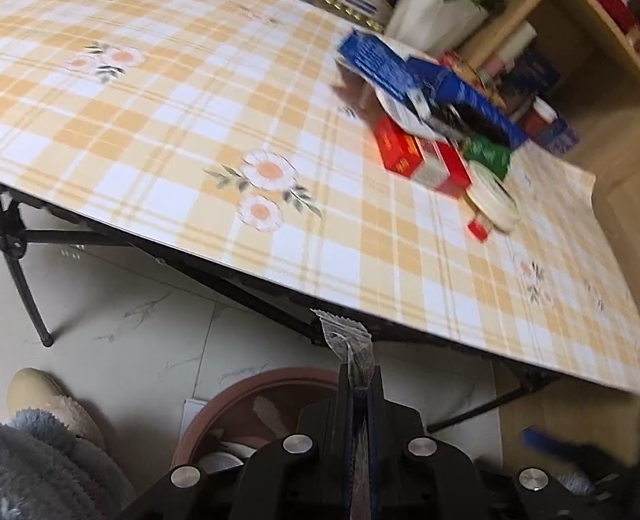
| the green pack located at column 489, row 155 observed depth | 37.4 centimetres |
| the spot at column 631, row 437 observed depth | 47.1 centimetres |
| the bin located at column 218, row 420 observed depth | 28.8 centimetres |
| the tape roll located at column 493, row 201 observed depth | 31.6 centimetres |
